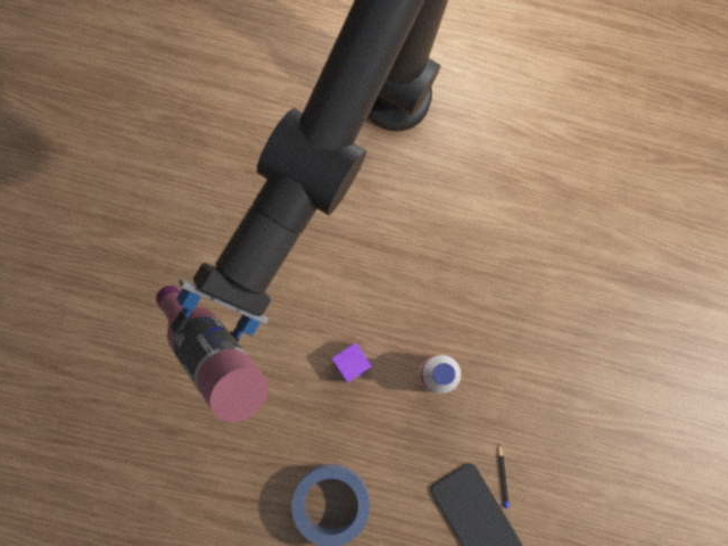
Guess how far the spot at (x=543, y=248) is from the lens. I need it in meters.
The spot at (x=543, y=248) is at a depth of 1.27m.
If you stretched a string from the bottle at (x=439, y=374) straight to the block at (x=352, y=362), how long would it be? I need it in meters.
The segment joining the bottle at (x=439, y=374) and the block at (x=352, y=362) has a length of 0.14m.
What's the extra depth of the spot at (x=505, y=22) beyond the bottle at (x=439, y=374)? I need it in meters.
The distance from the camera to the spot at (x=505, y=22) exceeds that to the bottle at (x=439, y=374) by 0.18m.
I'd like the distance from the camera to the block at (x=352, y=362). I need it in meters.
The scene depth at the block at (x=352, y=362) is 1.21m.
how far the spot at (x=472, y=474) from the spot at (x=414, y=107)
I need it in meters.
The spot at (x=472, y=474) and the spot at (x=414, y=107) are 0.53m apart.
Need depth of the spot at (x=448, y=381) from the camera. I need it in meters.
The camera is separated from the spot at (x=448, y=381) by 1.14m.
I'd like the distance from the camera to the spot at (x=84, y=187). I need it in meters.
The spot at (x=84, y=187) appears at a camera distance of 1.27m.
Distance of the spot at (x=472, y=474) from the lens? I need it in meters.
Measured from the camera, the spot at (x=472, y=474) is 1.22m away.
